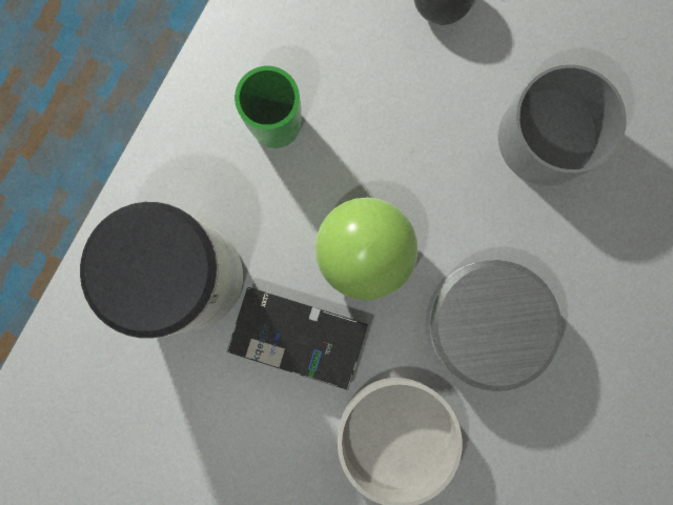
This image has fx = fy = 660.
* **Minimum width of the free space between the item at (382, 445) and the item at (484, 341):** 1.6 cm
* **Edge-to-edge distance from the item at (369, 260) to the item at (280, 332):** 1.5 cm
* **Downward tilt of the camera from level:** 86°
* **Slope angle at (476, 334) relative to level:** 0°
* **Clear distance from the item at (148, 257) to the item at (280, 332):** 0.6 cm
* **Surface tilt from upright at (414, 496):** 3°
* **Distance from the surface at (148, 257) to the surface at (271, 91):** 15.7 cm
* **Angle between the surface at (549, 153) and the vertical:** 90°
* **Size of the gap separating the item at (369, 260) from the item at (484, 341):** 2.2 cm
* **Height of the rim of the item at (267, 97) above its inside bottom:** 5.8 cm
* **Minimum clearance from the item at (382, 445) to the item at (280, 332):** 0.7 cm
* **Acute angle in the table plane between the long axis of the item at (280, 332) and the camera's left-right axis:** 17°
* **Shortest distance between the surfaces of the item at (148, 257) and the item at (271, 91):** 6.6 cm
